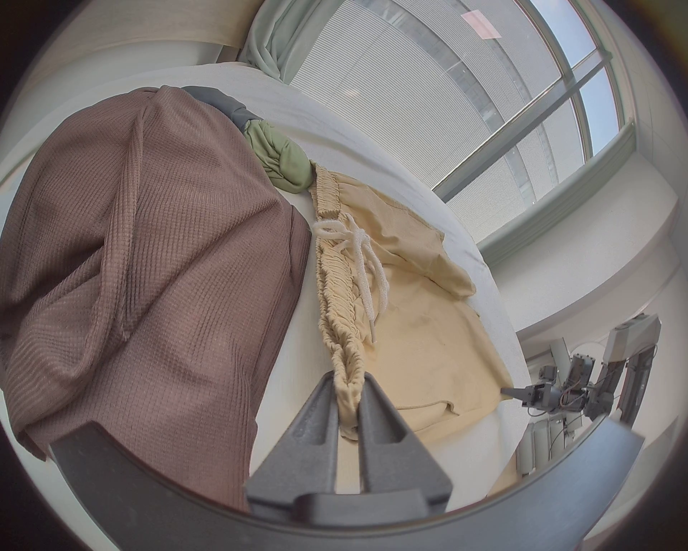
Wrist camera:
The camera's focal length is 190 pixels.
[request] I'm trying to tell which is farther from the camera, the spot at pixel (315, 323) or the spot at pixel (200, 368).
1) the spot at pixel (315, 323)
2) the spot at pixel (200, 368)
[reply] 1
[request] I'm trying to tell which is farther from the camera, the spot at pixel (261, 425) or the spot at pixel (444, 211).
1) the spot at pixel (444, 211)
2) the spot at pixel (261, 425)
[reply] 1
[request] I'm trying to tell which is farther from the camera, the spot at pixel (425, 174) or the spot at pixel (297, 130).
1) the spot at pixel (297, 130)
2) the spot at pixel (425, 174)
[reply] 2
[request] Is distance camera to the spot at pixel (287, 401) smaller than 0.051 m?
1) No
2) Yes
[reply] 1
